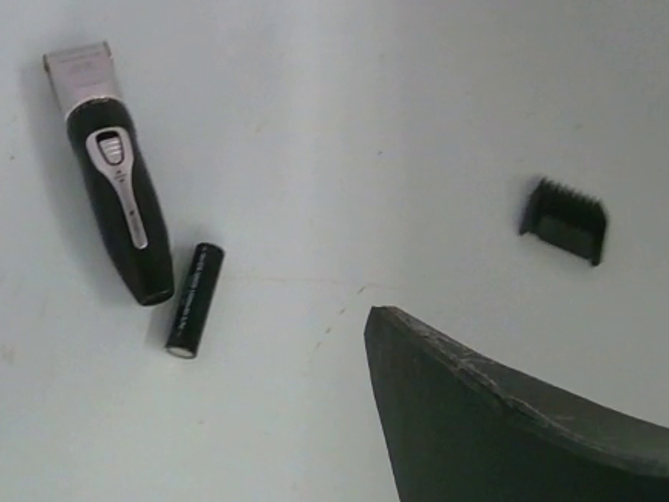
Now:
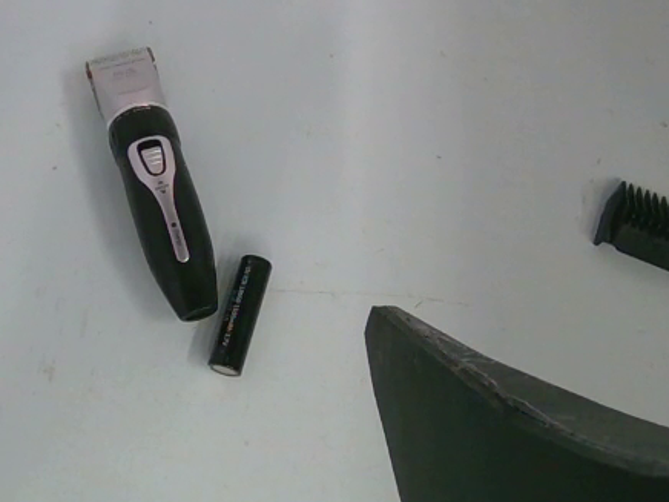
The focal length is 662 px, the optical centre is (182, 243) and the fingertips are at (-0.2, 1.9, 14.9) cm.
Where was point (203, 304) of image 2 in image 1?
[160, 289]
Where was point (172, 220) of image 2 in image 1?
[130, 208]
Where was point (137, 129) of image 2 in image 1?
[95, 121]
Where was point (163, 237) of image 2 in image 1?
[121, 224]
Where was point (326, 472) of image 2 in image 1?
[277, 447]
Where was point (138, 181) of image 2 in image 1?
[97, 171]
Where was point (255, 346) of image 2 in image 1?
[209, 329]
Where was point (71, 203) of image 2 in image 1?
[28, 192]
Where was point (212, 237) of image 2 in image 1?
[168, 225]
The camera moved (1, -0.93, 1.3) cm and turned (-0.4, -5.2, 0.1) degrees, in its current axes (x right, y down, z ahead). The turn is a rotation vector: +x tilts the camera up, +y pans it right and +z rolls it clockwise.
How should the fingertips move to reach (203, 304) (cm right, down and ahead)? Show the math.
Same point in image 1: (160, 289)
Lens distortion: small
With the camera's turn undone = (160, 289) rotated by (0.4, 5.2, -0.1) degrees = (220, 284)
Parallax in y = 284 - 304 = -20 px
Pixels from centre = 284 - 243 = 41 px
Depth = (focal length * move down - pixels from centre * move ahead) / parallax = (662 * (-0.93) - 41 * 1.3) / (-20) = (-615.66 - 53.3) / (-20) = -668.96 / (-20) = 33.4 cm
Right of the camera = (x - centre x) * depth / focal length = (203 - 182) * 33.4 / 662 = 1.1 cm
Down from the camera = (y - centre y) * depth / focal length = (304 - 243) * 33.4 / 662 = 3.1 cm
Offset = (right, down, depth) - fingertips = (1.1, 3.1, 33.4) - (-0.2, 1.9, 14.9) = (1.3, 1.2, 18.5) cm
Is that point where the fingertips would close? no
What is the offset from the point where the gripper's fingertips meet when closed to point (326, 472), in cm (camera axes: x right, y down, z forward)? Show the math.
Same point in image 1: (277, 447)
Lens distortion: small
With the camera's turn undone = (277, 447) rotated by (0.4, 5.2, -0.1) degrees = (339, 445)
Parallax in y = 445 - 472 = -27 px
Pixels from centre = 445 - 243 = 202 px
Depth = (focal length * move down - pixels from centre * move ahead) / parallax = (662 * (-0.93) - 202 * 1.3) / (-27) = (-615.66 - 262.6) / (-27) = -878.26 / (-27) = 32.5 cm
Right of the camera = (x - centre x) * depth / focal length = (326 - 182) * 32.5 / 662 = 7.1 cm
Down from the camera = (y - centre y) * depth / focal length = (472 - 243) * 32.5 / 662 = 11.2 cm
Offset = (right, down, depth) - fingertips = (7.1, 11.2, 32.5) - (-0.2, 1.9, 14.9) = (7.3, 9.3, 17.6) cm
Is that point where the fingertips would close? no
